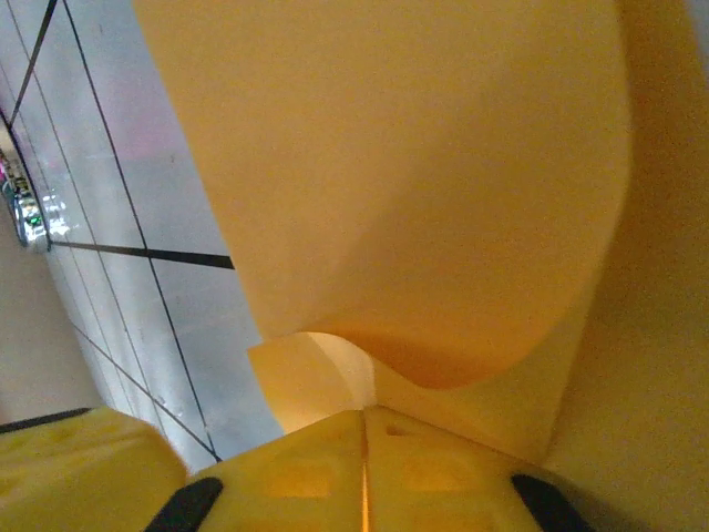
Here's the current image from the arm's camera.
**Distance of the spot at pixel (669, 405) from the lens, in m?**
~0.048 m

**Which has the larger distance to the camera, the spot at pixel (393, 453) or the spot at pixel (640, 62)?**
The spot at pixel (393, 453)

**Which one is deeper in the image, the spot at pixel (143, 23) or the spot at pixel (654, 276)?**
The spot at pixel (143, 23)

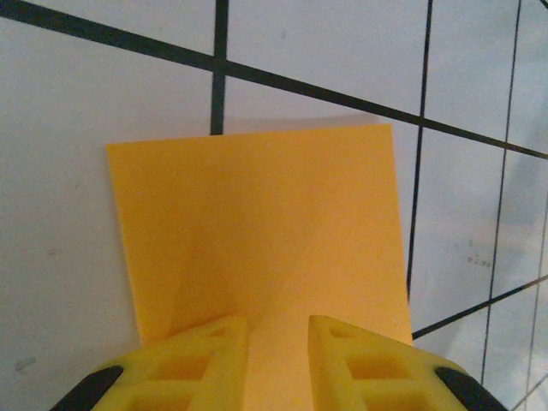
**Distance of the spot at pixel (109, 119) from the lens, in m?**
~0.074 m

**Which has the larger distance to the camera, the spot at pixel (269, 134) or the spot at pixel (415, 281)?**
The spot at pixel (415, 281)

**Which one is deeper in the image, the spot at pixel (251, 303) or the spot at pixel (362, 213)?**
The spot at pixel (362, 213)

